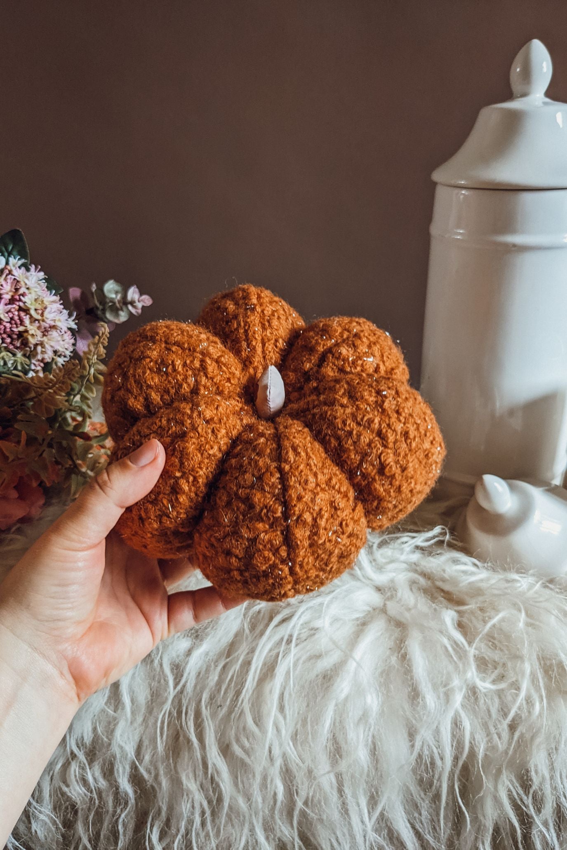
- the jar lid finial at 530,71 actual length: 3.4 centimeters
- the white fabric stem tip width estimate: 1.2 centimeters
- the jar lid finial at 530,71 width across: 2.2 centimeters
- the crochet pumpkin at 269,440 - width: 14.0 centimeters
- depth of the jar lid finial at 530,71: 54.3 centimeters
